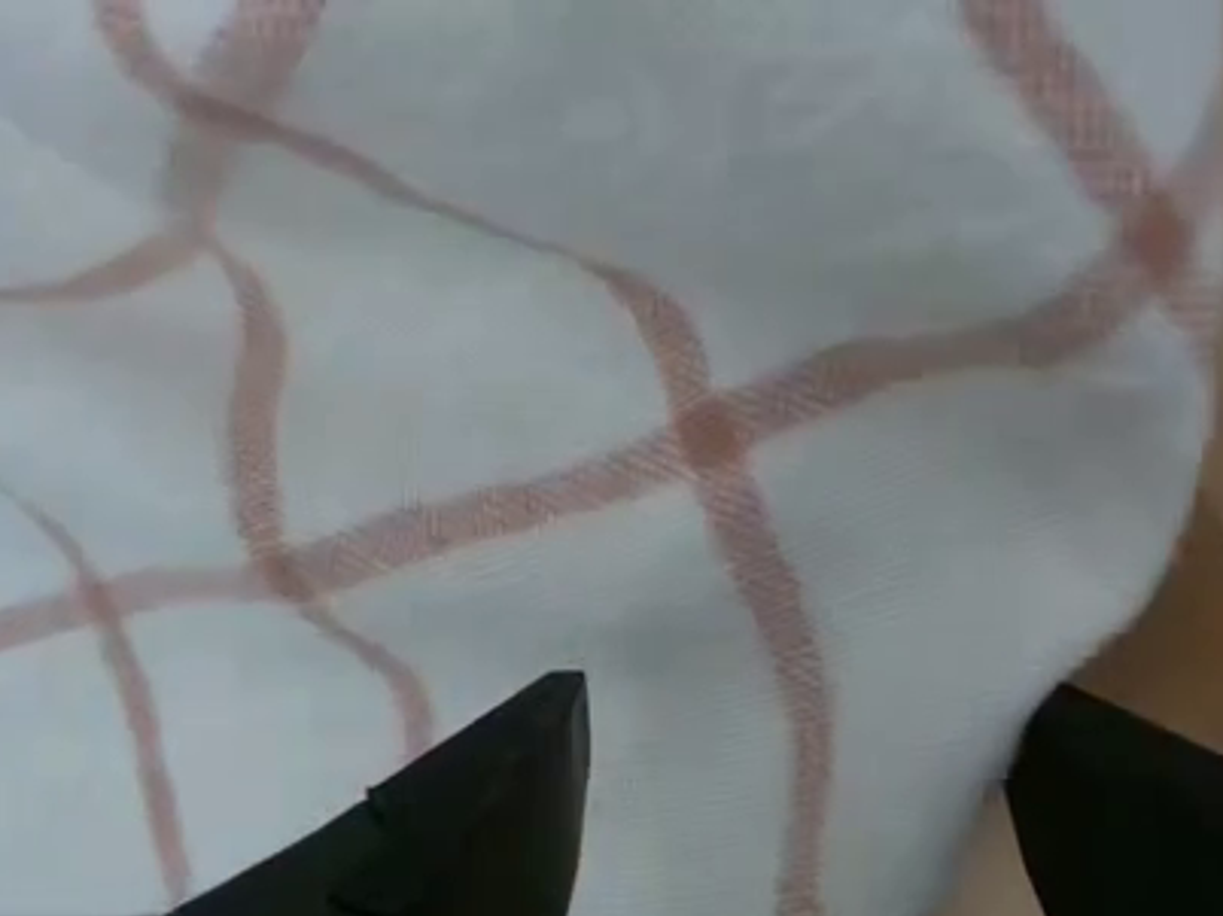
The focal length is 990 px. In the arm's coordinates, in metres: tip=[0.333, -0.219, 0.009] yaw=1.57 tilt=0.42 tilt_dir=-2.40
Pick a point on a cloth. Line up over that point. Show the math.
Cloth: at (372, 360)
Spot straight below the gripper: (814, 703)
Gap right in the picture ≈ -0.065 m
Gap up in the picture ≈ 0.043 m
Picture right, in the arm's axes = (cos(yaw), sin(yaw)) = (cos(1.57), sin(1.57)) = (0.001, 1.000)
Picture up, in the arm's axes = (-sin(yaw), cos(yaw)) = (-1.000, 0.001)
Move = gap right · picture right + gap up · picture up = -0.065 · (0.001, 1.000) + 0.043 · (-1.000, 0.001) = (-0.043, -0.065) m
Goal = tip + move = (0.333, -0.219) + (-0.043, -0.065) = (0.290, -0.284) m
Length of the move = √((-0.043)² + (-0.065)²) = 0.078 m
Lined up already (within 0.02 m)? 0.078 ≥ 0.02, so no
